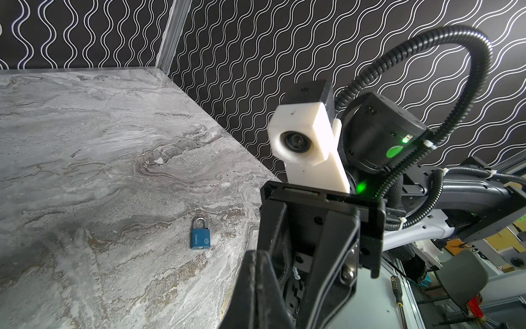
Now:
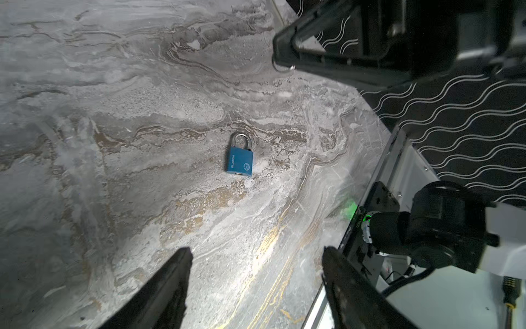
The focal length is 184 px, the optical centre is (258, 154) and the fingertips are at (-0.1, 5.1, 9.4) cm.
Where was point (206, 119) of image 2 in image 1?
[172, 212]
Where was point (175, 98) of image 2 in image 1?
[148, 200]
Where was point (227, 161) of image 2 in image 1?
[191, 240]
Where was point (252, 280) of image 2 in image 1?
out of view
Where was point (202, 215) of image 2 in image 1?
[176, 287]
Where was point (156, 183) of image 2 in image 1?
[138, 269]
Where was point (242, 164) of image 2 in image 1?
[202, 240]
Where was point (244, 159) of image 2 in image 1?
[204, 236]
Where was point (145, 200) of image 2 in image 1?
[131, 285]
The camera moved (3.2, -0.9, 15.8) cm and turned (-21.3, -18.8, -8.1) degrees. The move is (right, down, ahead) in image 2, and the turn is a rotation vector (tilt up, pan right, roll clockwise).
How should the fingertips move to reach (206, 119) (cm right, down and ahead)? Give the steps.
Match in image 1: (172, 212)
Lens distortion: small
Corrected for the turn = (172, 212) rotated by (21.3, 18.8, 8.1) degrees = (238, 132)
Disparity in x = 238 - 206 = 32 px
Pixels from centre = 238 - 258 = -20 px
Depth = (focal length · move right - pixels from centre · move ahead) / disparity = (184 · 3.2 - (-20) · 15.8) / 32 = (588.8 - (-316)) / 32 = 904.8 / 32 = 28.3 cm
Right of the camera ≈ -8.1 cm
Down from the camera ≈ -5.0 cm
Offset = (right, down, depth) - fingertips = (-8.1, -5.0, 28.3) - (-0.1, 5.1, 9.4) = (-8.0, -10.1, 18.9) cm
If I closed now, would that point be between the fingertips? no
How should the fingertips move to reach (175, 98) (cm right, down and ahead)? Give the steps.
Match in image 1: (148, 200)
Lens distortion: small
Corrected for the turn = (148, 200) rotated by (21.3, 18.8, 8.1) degrees = (219, 119)
Disparity in x = 219 - 175 = 44 px
Pixels from centre = 219 - 258 = -39 px
Depth = (focal length · move right - pixels from centre · move ahead) / disparity = (184 · 3.2 - (-39) · 15.8) / 44 = (588.8 - (-616.2)) / 44 = 1205 / 44 = 27.4 cm
Right of the camera ≈ -12.3 cm
Down from the camera ≈ -7.8 cm
Offset = (right, down, depth) - fingertips = (-12.3, -7.8, 27.4) - (-0.1, 5.1, 9.4) = (-12.2, -12.9, 18.0) cm
If I closed now, would that point be between the fingertips? no
